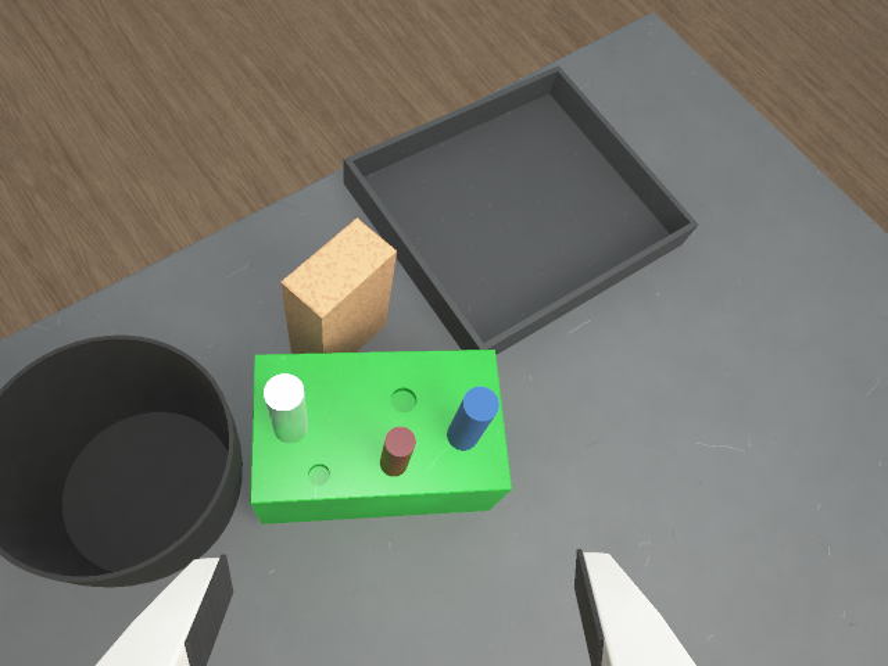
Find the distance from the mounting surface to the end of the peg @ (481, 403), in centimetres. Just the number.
4.6
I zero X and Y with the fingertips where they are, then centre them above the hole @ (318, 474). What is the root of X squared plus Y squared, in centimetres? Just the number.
6.3
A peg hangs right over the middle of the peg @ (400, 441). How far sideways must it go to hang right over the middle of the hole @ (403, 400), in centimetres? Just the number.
3.0
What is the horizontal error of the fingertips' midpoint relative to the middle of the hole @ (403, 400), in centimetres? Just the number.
9.6
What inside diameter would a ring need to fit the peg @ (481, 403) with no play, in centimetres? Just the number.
1.5
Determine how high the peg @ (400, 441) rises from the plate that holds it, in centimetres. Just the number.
3.6
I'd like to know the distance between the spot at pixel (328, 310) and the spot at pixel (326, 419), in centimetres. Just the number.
5.1
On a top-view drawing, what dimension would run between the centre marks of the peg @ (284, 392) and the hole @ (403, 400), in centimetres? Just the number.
5.3
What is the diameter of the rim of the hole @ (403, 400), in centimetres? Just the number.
1.2
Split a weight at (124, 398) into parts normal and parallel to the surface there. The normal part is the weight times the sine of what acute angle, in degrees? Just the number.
10
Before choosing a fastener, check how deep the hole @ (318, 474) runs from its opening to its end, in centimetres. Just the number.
0.5
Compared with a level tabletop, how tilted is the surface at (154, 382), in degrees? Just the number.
84
